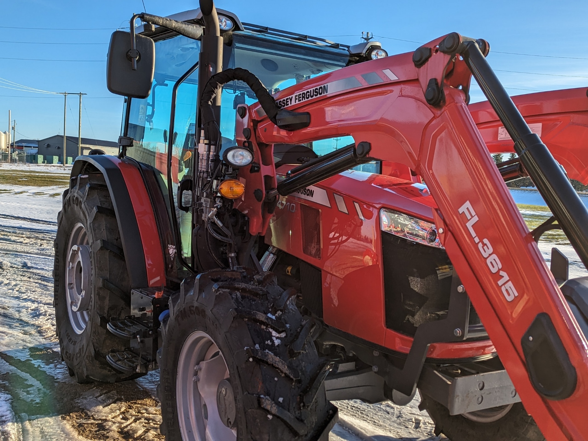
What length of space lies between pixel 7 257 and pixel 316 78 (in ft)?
20.2

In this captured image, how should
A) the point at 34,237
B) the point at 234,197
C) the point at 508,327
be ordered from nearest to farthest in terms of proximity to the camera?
the point at 508,327
the point at 234,197
the point at 34,237

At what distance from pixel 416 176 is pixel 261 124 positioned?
1.10 meters

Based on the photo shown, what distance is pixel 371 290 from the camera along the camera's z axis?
7.33 ft

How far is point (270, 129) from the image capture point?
2.51 metres

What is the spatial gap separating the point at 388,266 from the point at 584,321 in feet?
2.49

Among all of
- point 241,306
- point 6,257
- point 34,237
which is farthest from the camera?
point 34,237

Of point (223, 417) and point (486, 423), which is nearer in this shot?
point (223, 417)

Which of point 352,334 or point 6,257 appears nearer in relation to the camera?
point 352,334

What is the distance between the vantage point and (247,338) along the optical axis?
6.25ft

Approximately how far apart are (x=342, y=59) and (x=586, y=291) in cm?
214

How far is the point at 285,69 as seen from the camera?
10.2 ft

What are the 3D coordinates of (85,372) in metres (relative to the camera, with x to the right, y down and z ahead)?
(-1.31, 0.96, 3.20)

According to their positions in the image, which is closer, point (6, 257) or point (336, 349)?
point (336, 349)

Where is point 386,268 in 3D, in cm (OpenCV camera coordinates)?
(40, 21, 220)

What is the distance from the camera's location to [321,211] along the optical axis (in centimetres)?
247

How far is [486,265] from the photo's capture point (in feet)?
4.84

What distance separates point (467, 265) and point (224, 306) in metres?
0.94

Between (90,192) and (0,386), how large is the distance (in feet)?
4.50

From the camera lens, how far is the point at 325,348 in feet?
8.37

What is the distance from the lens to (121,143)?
148 inches

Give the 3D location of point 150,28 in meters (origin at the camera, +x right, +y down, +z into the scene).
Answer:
(-0.79, -1.05, 2.78)

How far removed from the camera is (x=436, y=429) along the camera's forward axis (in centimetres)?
282
